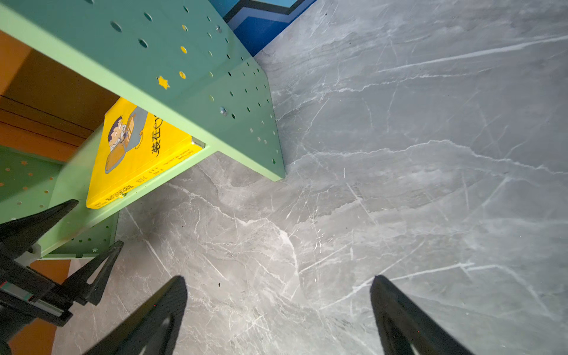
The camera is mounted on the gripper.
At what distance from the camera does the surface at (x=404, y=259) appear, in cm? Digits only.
18.5
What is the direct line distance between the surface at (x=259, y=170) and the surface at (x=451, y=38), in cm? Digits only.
25.0
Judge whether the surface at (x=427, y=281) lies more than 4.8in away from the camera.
yes
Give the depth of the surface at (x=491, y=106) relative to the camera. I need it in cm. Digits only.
18.2
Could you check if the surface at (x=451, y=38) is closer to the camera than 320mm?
yes
